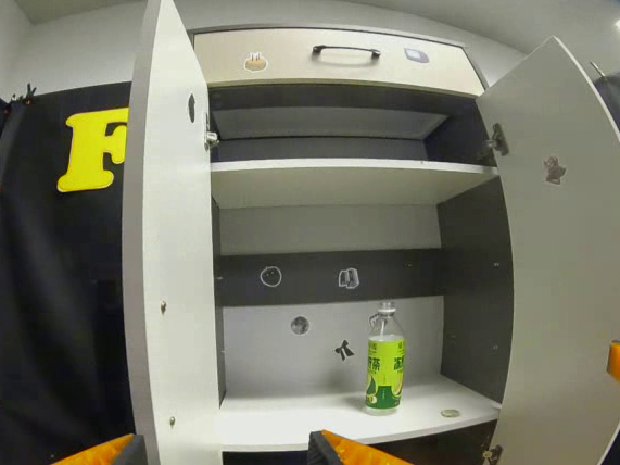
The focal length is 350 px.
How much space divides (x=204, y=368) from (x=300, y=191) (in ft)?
1.368

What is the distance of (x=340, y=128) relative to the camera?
739mm

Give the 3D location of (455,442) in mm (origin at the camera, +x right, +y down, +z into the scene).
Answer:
(344, 473, 564)

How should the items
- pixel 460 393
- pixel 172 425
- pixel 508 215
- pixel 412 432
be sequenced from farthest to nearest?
pixel 460 393
pixel 508 215
pixel 412 432
pixel 172 425

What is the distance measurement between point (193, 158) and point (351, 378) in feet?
2.030

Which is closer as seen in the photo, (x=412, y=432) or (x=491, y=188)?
(x=412, y=432)

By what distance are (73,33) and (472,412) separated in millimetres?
1919

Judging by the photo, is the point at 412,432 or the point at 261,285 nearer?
the point at 412,432

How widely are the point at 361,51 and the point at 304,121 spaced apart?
20.9 cm

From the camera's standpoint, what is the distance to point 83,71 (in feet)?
3.081

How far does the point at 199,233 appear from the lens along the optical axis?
1.211 ft

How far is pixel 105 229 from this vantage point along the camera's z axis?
0.834 meters

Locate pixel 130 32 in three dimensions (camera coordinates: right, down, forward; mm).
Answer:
(-633, -955, 1045)

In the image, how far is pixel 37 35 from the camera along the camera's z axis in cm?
97.4

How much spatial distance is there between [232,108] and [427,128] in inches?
17.14

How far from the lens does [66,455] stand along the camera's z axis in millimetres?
645

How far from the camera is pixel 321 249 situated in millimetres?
748

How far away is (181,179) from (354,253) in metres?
0.513

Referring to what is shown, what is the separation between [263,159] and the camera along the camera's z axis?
75.9 centimetres

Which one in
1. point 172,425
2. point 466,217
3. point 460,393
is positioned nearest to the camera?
point 172,425

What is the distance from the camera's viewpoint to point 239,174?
0.518m

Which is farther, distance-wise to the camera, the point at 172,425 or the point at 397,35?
the point at 397,35

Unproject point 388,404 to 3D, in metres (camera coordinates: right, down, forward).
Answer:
(0.150, 0.321, 0.517)
